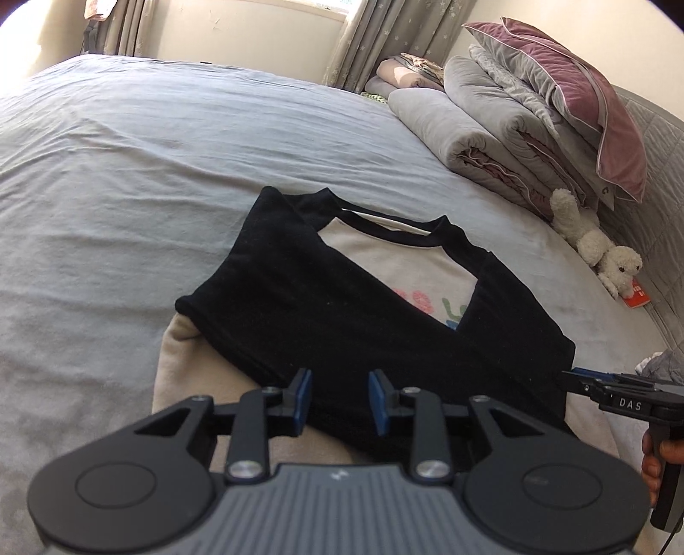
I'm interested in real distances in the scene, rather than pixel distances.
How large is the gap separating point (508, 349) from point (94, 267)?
1.106ft

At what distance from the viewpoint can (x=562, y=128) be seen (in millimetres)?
517

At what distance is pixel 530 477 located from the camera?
0.049 m

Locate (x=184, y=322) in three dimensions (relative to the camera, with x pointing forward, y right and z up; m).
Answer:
(0.164, -0.086, -0.012)

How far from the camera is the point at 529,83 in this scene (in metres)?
0.611

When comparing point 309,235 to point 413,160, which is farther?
point 413,160

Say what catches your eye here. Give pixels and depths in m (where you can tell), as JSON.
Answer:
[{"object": "mauve pillow", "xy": [577, 94]}, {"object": "white plush toy", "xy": [599, 248], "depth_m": 0.570}]

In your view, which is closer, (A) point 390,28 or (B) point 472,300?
(B) point 472,300

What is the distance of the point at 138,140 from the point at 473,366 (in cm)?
45.4

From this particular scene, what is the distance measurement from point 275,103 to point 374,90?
5.076 feet

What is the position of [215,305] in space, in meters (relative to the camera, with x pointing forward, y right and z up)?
(0.174, -0.071, -0.003)

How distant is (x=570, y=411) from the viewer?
0.748ft

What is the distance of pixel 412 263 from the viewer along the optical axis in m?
0.303

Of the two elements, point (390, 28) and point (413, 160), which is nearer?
point (413, 160)

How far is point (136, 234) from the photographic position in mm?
210

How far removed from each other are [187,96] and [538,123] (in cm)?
79.6

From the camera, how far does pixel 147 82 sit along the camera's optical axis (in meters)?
0.561

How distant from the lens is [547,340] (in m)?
0.284
